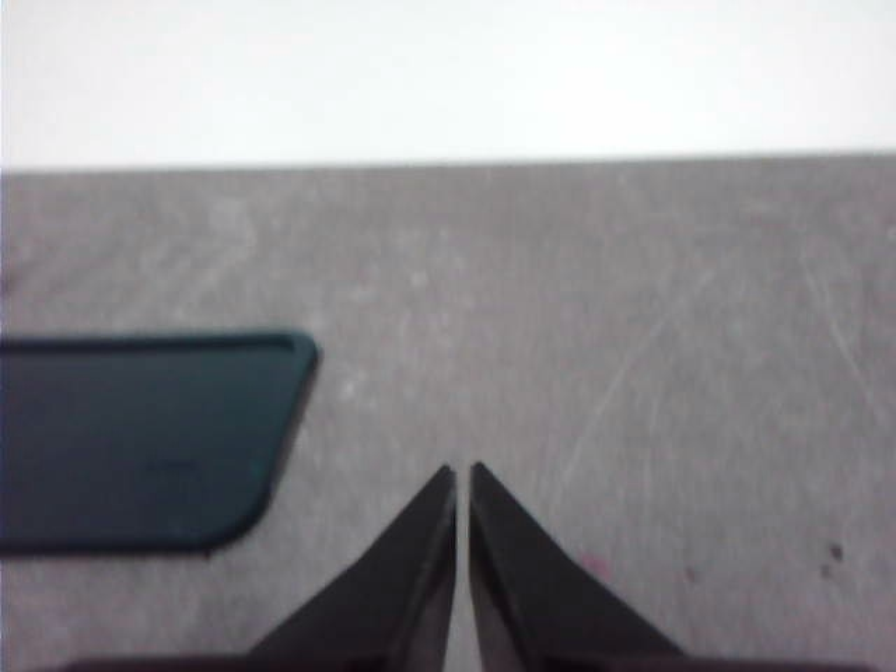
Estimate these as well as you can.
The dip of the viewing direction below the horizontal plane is 32°.
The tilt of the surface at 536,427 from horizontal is 0°.
